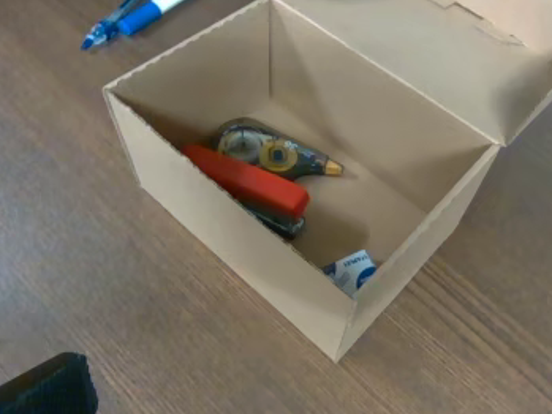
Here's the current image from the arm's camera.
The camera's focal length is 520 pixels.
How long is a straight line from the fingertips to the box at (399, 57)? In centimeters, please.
roughly 28 centimeters
